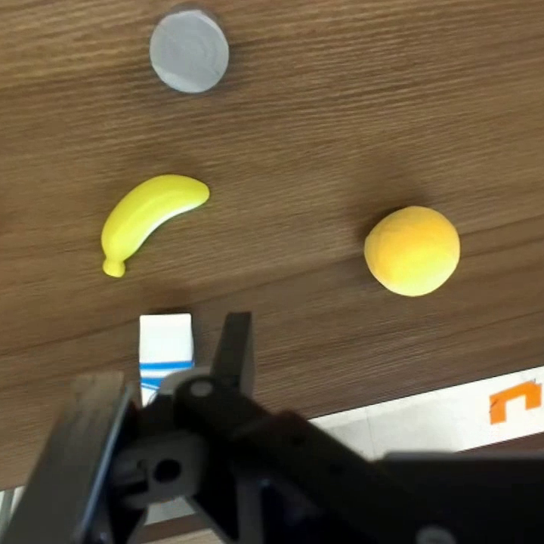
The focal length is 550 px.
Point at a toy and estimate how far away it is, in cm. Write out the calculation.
Position in the image: (170, 195)
Endpoints: (104, 253), (189, 177)
Size in the image = √((189 - 104)² + (253 - 177)²) = 114 px
Real size ≈ 8.4 cm
Depth = focal length · real size / size in the image = 550 · 8.4 / 114 = 40.5 cm
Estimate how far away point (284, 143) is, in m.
0.40
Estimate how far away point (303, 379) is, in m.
0.51
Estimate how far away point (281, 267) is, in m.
0.45
